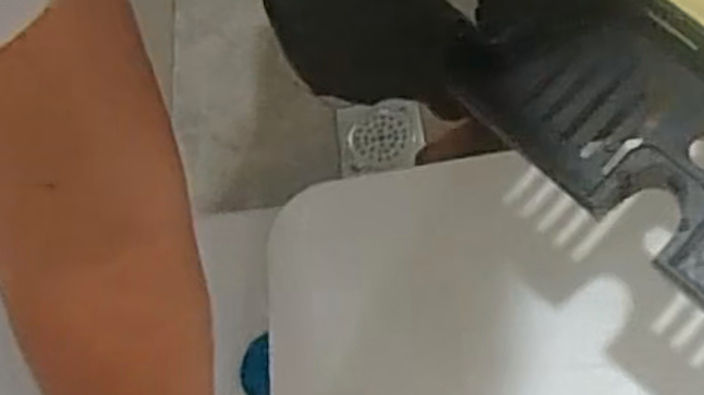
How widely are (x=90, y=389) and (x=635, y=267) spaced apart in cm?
36.2

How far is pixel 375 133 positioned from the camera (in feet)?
3.946

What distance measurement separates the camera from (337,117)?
47.76 inches

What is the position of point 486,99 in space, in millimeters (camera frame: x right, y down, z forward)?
(75, -55, 496)

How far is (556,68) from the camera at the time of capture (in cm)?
49.6

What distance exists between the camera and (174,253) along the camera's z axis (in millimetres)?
401

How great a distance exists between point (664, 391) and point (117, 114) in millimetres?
397

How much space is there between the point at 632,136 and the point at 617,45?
0.184ft

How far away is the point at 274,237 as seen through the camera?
67.2 cm

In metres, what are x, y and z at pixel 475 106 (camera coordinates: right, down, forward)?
(0.069, -0.050, 0.497)

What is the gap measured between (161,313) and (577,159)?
0.734 feet

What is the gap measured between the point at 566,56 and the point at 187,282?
0.780 feet

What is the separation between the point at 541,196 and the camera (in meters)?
0.634

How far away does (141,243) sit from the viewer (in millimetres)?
383

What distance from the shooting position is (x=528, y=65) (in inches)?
19.62

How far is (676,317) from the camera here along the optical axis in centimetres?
58.8

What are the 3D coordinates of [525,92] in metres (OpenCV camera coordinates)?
(0.097, -0.059, 0.495)
